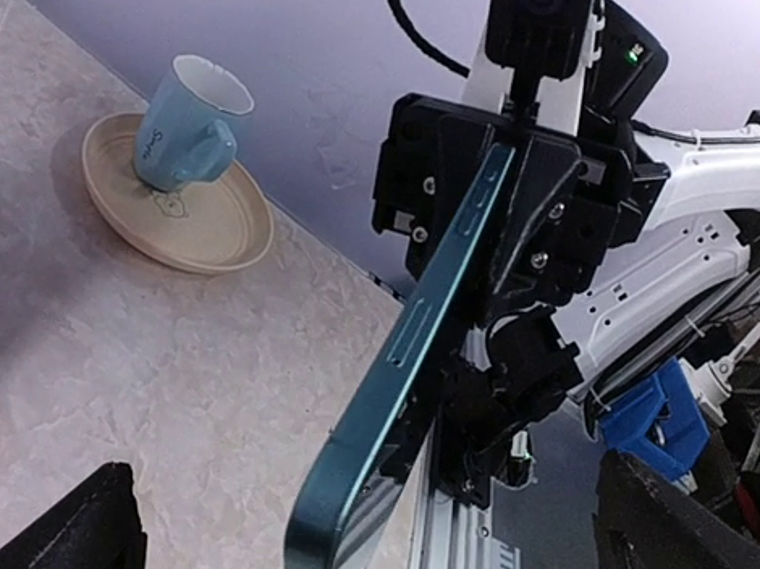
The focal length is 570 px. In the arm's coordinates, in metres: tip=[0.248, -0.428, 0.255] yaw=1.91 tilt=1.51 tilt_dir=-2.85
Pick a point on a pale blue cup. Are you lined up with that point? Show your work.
Pale blue cup: at (190, 133)
Spot straight below the gripper: (367, 495)
Gap right in the image ~ -0.063 m
Gap up in the image ~ 0.380 m
Image right, in the arm's axes = (cos(yaw), sin(yaw)) = (cos(1.91), sin(1.91)) = (-0.333, 0.943)
Image up, in the arm's axes = (-sin(yaw), cos(yaw)) = (-0.943, -0.333)
Move = gap right * image right + gap up * image up = -0.063 * (-0.333, 0.943) + 0.380 * (-0.943, -0.333) = (-0.337, -0.186) m
Target = tip + move = (0.248, -0.428) + (-0.337, -0.186) = (-0.089, -0.614) m
Distance to move = sqrt((-0.337)**2 + (-0.186)**2) = 0.385 m
Lined up (within 0.02 m)? 0.385 >= 0.02, so no
